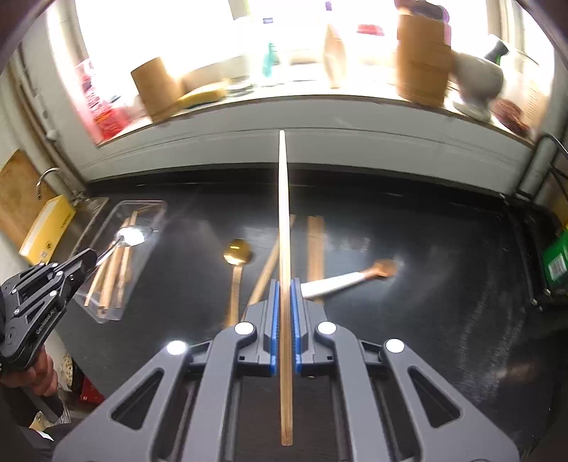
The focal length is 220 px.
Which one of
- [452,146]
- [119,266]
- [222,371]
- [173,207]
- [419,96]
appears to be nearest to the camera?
[222,371]

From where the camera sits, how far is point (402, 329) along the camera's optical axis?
233 mm

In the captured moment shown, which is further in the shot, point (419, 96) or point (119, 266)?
point (119, 266)

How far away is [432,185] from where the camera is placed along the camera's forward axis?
324 millimetres

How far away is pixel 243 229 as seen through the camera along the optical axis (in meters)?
0.375

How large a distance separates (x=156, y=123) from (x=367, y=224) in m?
0.481

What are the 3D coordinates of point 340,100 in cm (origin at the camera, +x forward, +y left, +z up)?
(27.7, -8.4, 20.1)

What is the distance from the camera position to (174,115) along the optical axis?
36.0cm

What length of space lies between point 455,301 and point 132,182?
844 millimetres

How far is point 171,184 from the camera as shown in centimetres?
51.0

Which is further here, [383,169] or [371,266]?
[383,169]

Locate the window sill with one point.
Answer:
(284, 89)

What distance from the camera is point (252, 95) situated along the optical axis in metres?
0.316

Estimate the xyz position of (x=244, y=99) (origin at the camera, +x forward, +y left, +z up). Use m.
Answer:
(0.315, 0.069, 0.226)

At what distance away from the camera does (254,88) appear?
0.323 m

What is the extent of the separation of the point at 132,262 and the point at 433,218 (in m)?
0.588

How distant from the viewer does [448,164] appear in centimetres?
29.2

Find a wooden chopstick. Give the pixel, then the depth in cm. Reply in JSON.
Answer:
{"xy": [283, 213], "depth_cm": 14.8}

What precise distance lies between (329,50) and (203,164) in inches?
13.91
